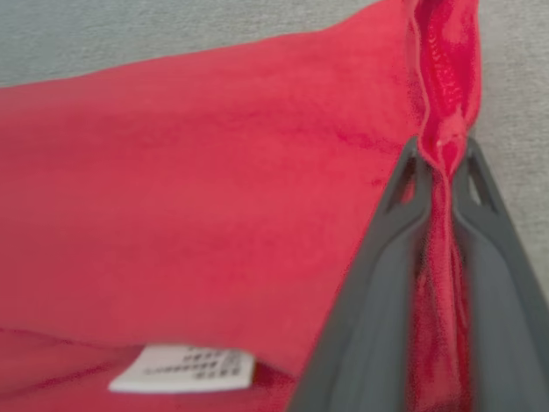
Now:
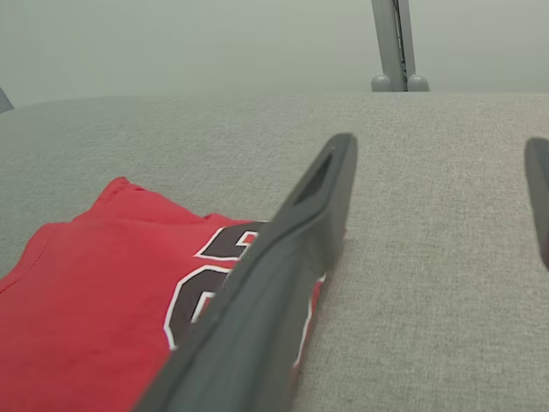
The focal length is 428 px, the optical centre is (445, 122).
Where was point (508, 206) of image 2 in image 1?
[328, 0]
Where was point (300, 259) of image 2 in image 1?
on the gripper
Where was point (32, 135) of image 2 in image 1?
out of view
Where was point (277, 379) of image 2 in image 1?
on the gripper
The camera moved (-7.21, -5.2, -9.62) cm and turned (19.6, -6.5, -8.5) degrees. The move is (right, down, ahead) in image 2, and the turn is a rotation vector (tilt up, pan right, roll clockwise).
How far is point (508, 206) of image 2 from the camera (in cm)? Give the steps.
Match in image 1: (328, 0)
Lens distortion: small
Without the rotation = (328, 0) rotated by (-19.6, 6.5, 8.5) degrees = (390, 139)
Shift in x = 390 − 508 = -118 px
Pixels from centre = 390 − 445 = -55 px
Depth = (focal length × move right − pixels from centre × move ahead) / shift = (428 × (-7.21) − (-55) × (-9.62)) / (-118) = (-3085.88 − 529.1) / (-118) = -3614.98 / (-118) = 30.6 cm
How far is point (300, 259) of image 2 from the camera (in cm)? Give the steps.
Match in image 1: it moves with the camera, so can't triangulate
Depth by eye ≈ 7.3 cm
